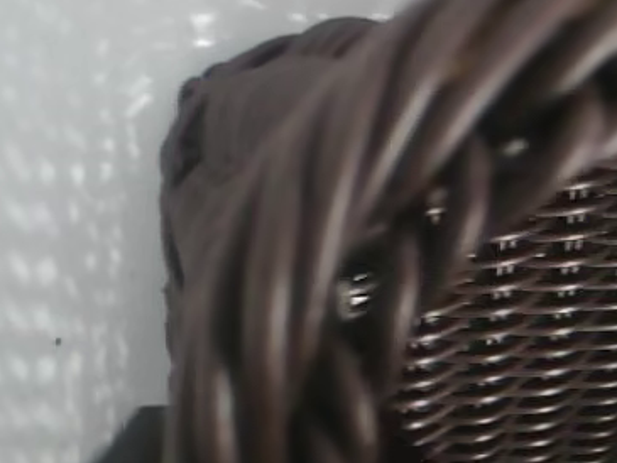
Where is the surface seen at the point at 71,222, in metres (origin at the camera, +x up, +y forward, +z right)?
(0.002, 0.178, -0.049)

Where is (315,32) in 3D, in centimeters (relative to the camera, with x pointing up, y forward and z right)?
(4.2, 18.5, 0.1)

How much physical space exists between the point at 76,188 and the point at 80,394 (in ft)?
0.161

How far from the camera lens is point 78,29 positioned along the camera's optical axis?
165 millimetres

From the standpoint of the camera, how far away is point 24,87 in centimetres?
16.4

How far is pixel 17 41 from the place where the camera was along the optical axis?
16.0cm

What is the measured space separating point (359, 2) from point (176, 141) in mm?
51

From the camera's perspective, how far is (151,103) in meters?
0.177

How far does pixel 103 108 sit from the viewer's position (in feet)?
0.567

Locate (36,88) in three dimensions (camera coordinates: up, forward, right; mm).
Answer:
(27, 165, -52)

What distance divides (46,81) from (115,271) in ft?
0.143

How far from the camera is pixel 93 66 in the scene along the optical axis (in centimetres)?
16.9

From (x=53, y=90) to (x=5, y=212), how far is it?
26 millimetres

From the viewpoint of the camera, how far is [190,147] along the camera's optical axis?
0.175m

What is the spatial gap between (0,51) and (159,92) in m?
0.032

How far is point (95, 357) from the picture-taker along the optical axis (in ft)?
0.631

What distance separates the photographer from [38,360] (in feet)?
0.610
